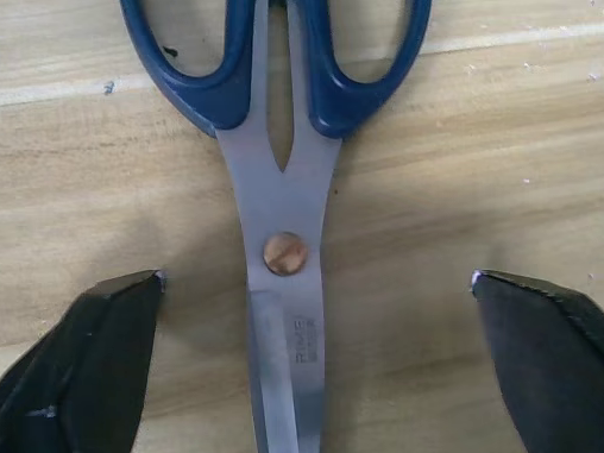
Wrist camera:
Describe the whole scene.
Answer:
A pair of closed scissors with blue handles and metal blades lies on a pale wood-grain surface, with the handles toward the top of the view. Two dark gripper fingers reach in from the lower left and lower right, on either side of the blades. A few small specks are scattered on the surface.
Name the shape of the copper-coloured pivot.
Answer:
Round, like a disc.
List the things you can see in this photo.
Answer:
A pair of scissors on a wood-grain surface, with two dark gripper fingers at the lower edges.
How far do you reckon the spot at pixel (205, 193) is from the spot at pixel (71, 379) (centimeters)? Round it.
Answer:
6
The spot at pixel (71, 379) is it farther from camera than the spot at pixel (364, 278)? (Y/N)
Answer:
N
From the viewpoint of this shot, is the blue-handled scissors @ (280, 138) under 6 centimetres away? (Y/N)
Answer:
N
Taking depth into account, what's the distance between the spot at pixel (260, 13) and the blue-handled scissors @ (280, 138) (centimeters)? Round it.
Answer:
3
